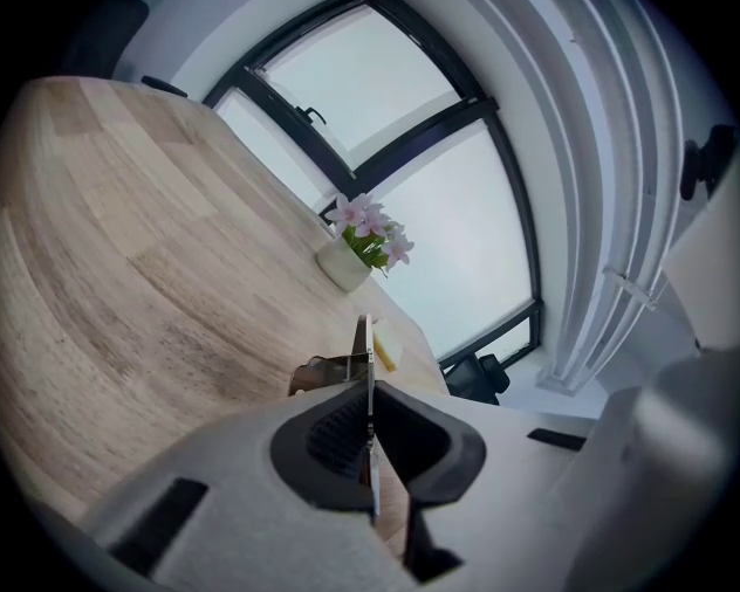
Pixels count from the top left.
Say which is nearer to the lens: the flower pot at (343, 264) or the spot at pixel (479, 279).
The flower pot at (343, 264) is closest.
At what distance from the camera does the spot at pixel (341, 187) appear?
It's 75.4 cm away.
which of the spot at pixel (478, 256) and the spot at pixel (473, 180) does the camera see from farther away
The spot at pixel (478, 256) is further.
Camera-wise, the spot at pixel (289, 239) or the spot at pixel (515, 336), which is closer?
The closer one is the spot at pixel (289, 239).
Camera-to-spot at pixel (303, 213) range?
It's 47.4 cm away.
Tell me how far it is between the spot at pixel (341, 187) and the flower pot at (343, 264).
Best guess: 60.5 cm.
